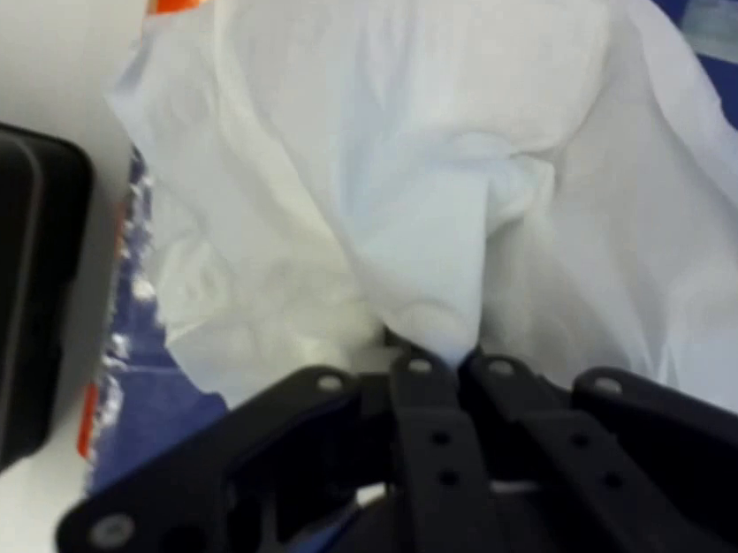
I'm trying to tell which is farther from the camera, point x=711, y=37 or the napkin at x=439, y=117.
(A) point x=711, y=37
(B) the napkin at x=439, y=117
(A)
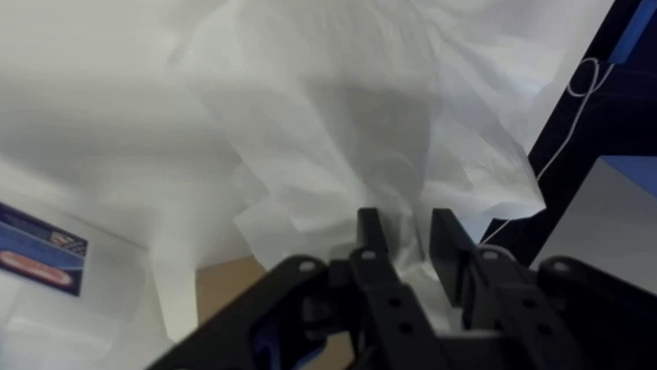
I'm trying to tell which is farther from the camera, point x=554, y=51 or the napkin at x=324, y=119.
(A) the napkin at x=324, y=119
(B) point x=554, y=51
(B)
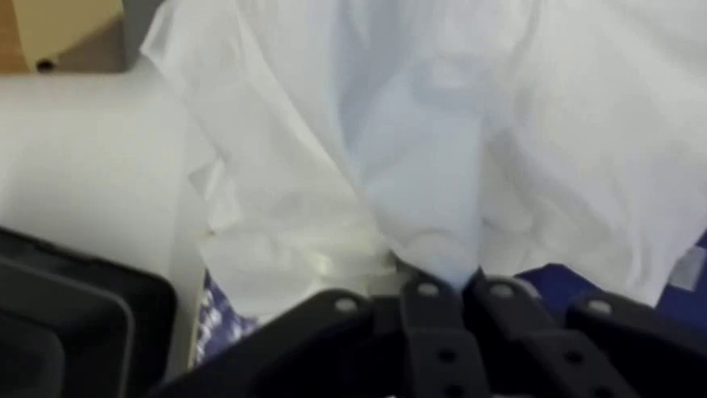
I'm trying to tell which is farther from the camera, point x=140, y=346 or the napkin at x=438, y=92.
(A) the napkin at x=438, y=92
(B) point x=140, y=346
(B)
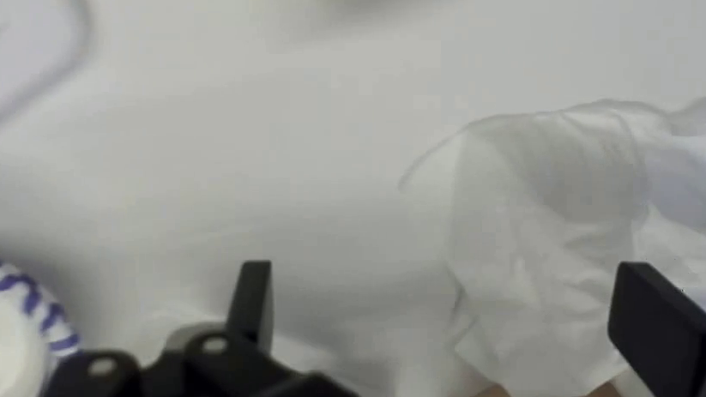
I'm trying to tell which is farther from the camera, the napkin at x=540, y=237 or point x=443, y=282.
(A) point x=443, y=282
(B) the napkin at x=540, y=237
(A)
